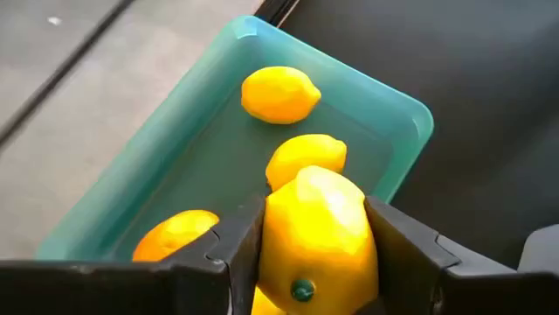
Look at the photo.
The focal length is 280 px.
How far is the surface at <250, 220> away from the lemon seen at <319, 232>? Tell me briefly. About 2.0 centimeters apart.
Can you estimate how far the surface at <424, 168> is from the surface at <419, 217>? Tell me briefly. About 4.4 centimeters, straight-line.
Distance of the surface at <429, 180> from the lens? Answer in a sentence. I'd estimate 24.6 centimeters.
